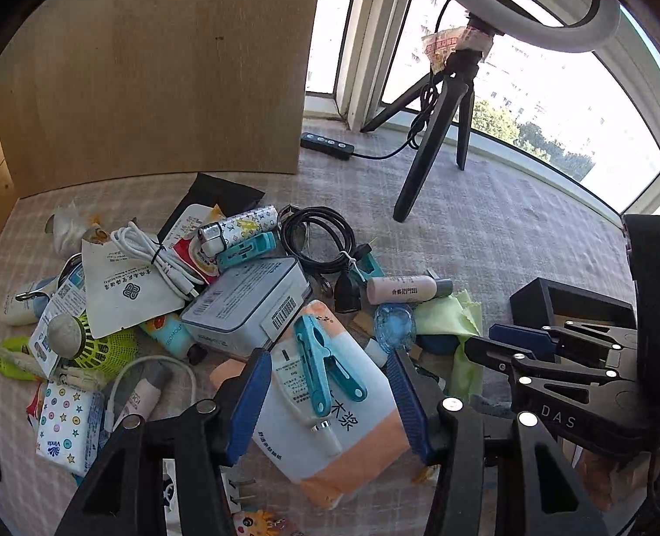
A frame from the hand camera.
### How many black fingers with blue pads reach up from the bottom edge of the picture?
There are two of them.

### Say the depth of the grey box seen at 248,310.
approx. 13.3 cm

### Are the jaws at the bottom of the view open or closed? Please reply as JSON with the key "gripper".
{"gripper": "open"}

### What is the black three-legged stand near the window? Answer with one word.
Tripod

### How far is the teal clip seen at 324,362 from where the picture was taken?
approx. 13.4 cm

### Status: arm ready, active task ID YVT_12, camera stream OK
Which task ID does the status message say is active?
The active task ID is YVT_12.

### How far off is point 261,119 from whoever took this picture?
approx. 22.8 cm

